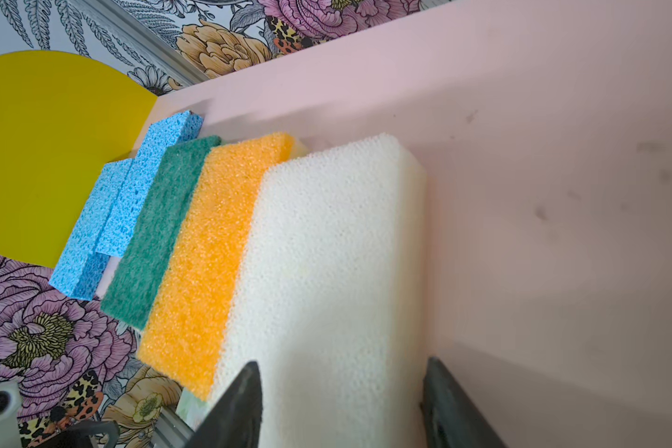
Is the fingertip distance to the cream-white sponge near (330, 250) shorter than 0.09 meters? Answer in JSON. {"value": true}
